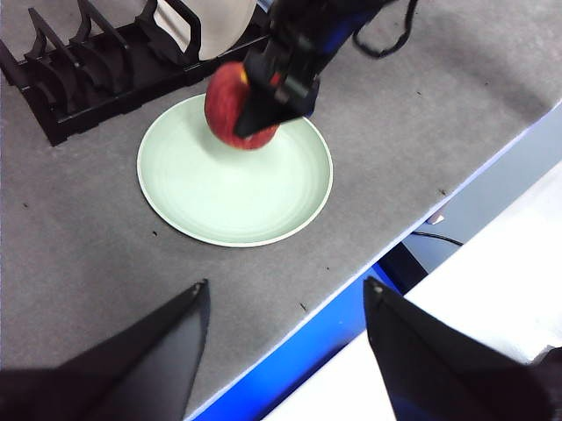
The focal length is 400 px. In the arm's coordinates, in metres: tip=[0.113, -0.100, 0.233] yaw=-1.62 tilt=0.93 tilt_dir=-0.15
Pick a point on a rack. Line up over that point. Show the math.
Rack: at (80, 71)
Where the gripper would land: (251, 396)
Gap right in the picture ≈ -0.184 m
Gap up in the picture ≈ 0.281 m
Picture right, in the arm's axes = (cos(yaw), sin(yaw)) = (cos(-1.62), sin(-1.62)) = (-0.049, -0.999)
Picture up, in the arm's axes = (-sin(yaw), cos(yaw)) = (0.999, -0.049)
Move = gap right * picture right + gap up * picture up = -0.184 * (-0.049, -0.999) + 0.281 * (0.999, -0.049) = (0.290, 0.170) m
New position = tip + move = (0.113, -0.100) + (0.290, 0.170) = (0.403, 0.070) m
Length of the move = sqrt(0.290^2 + 0.170^2) = 0.336 m
Lined up before the move (within 0.02 m)? 0.336 >= 0.02, so no
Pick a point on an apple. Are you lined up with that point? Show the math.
Apple: at (229, 110)
Where the gripper would land: (251, 396)
Gap right in the picture ≈ -0.035 m
Gap up in the picture ≈ 0.227 m
Picture right, in the arm's axes = (cos(yaw), sin(yaw)) = (cos(-1.62), sin(-1.62)) = (-0.049, -0.999)
Picture up, in the arm's axes = (-sin(yaw), cos(yaw)) = (0.999, -0.049)
Move = gap right * picture right + gap up * picture up = -0.035 * (-0.049, -0.999) + 0.227 * (0.999, -0.049) = (0.228, 0.024) m
New position = tip + move = (0.113, -0.100) + (0.228, 0.024) = (0.341, -0.076) m
Length of the move = sqrt(0.228^2 + 0.024^2) = 0.229 m
Lined up (within 0.02 m)? 0.229 >= 0.02, so no
